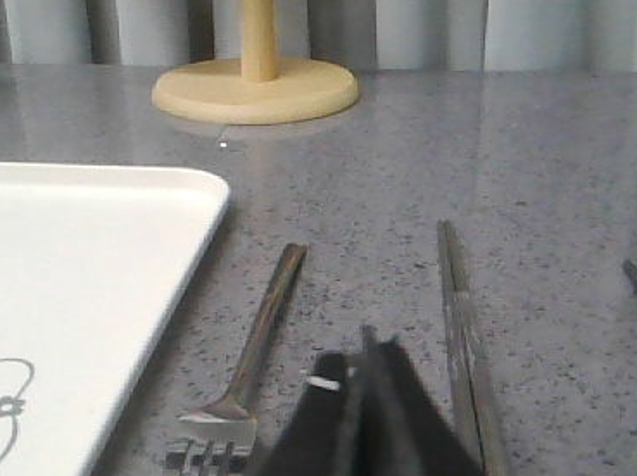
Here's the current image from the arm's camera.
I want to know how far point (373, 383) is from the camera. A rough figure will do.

10 centimeters

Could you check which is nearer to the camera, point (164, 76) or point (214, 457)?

point (214, 457)

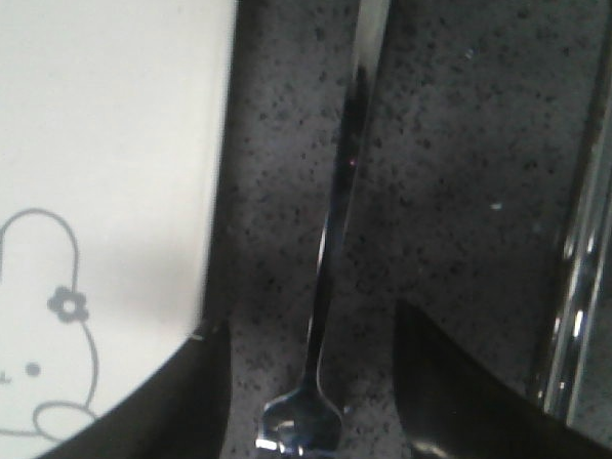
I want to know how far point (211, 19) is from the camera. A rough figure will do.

14 centimeters

